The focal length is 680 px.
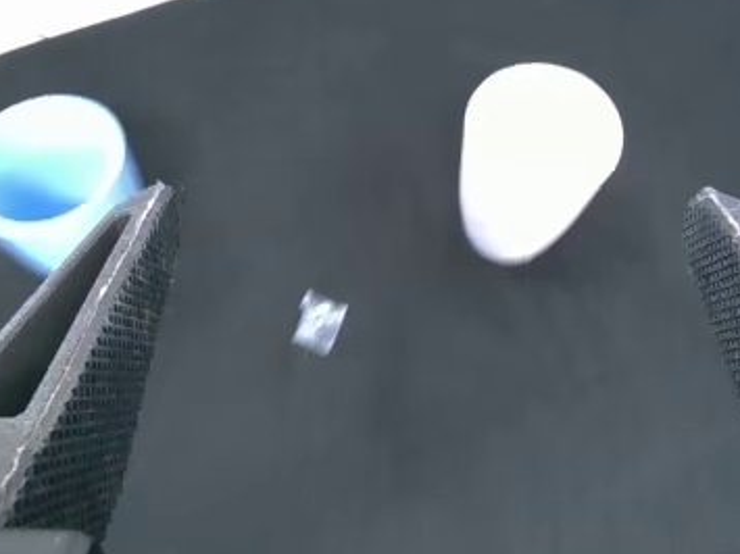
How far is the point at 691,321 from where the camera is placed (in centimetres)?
38.8

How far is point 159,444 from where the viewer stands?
363mm

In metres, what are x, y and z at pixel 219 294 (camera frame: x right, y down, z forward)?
(-0.088, 0.010, 0.397)

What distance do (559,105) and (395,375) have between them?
168 millimetres

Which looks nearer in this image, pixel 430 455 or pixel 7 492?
pixel 7 492

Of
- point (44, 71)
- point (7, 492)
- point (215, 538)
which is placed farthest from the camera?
point (44, 71)

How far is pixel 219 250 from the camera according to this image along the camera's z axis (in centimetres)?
40.8

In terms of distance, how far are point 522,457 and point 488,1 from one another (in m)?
0.33

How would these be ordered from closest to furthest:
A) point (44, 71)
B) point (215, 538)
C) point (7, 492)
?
point (7, 492) < point (215, 538) < point (44, 71)

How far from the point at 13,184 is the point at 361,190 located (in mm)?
197

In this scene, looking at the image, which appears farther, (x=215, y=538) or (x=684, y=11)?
(x=684, y=11)

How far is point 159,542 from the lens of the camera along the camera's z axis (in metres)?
0.34

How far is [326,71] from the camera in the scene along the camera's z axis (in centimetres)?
46.3

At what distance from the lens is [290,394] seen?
14.70 inches

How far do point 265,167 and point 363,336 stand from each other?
130 millimetres

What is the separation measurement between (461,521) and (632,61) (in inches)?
13.14

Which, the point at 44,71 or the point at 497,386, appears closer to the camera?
the point at 497,386

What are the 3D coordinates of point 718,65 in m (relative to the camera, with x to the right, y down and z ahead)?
(0.247, -0.150, 0.469)

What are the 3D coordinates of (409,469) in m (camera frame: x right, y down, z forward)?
(0.020, 0.100, 0.356)

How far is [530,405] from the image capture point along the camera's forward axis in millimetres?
368

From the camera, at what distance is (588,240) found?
411 mm

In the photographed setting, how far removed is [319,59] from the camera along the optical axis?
1.532ft

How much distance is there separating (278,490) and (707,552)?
215mm
